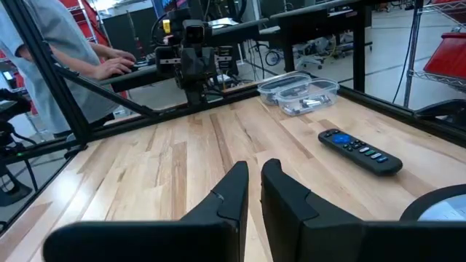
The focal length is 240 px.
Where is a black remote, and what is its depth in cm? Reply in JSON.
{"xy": [369, 157], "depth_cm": 32.8}
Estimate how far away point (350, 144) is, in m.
0.369
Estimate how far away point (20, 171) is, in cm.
280.1
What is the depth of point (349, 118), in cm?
48.6
